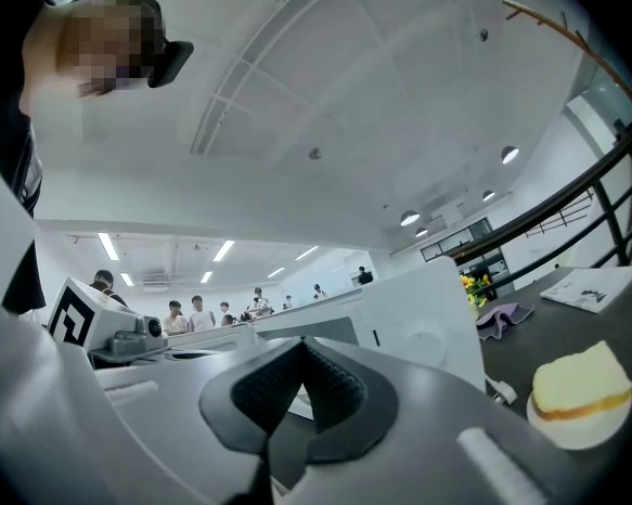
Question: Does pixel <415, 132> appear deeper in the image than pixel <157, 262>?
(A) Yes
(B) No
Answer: (B) No

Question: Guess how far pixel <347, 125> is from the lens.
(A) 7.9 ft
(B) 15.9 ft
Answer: (A) 7.9 ft

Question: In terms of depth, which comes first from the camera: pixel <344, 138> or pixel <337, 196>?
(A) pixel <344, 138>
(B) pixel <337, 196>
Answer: (A) pixel <344, 138>

